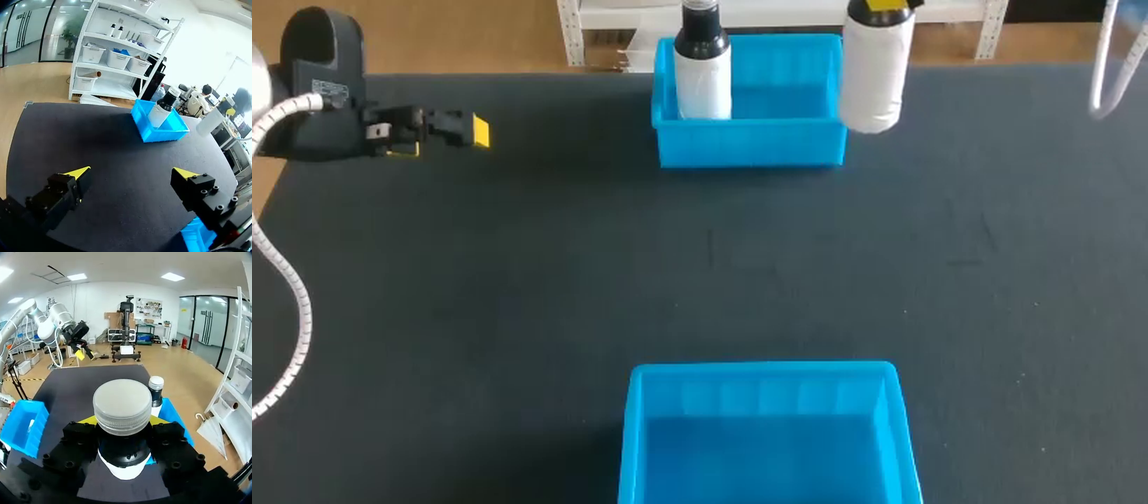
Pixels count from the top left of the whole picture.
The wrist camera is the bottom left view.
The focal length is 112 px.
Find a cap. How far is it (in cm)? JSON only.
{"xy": [122, 405], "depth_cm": 7.5}
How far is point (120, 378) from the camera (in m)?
0.654
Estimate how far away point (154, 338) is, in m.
4.244
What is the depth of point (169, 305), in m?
3.912
